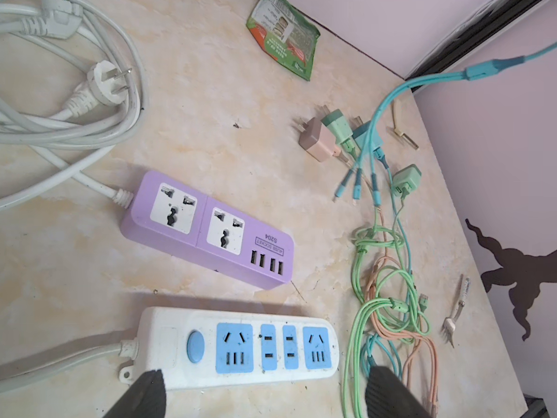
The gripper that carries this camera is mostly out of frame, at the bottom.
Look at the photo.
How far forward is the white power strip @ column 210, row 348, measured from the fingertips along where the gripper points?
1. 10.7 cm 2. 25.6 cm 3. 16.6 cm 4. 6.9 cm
1
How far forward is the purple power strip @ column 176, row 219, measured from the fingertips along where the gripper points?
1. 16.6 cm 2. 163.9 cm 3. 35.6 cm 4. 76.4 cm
1
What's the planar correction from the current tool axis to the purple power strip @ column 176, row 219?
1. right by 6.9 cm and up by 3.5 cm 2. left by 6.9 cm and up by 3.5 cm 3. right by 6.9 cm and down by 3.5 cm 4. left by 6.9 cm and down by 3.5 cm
4
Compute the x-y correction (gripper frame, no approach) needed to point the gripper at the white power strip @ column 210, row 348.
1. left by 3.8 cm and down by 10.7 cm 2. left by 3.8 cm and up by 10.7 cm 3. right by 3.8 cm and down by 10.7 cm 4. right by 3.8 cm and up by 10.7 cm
1
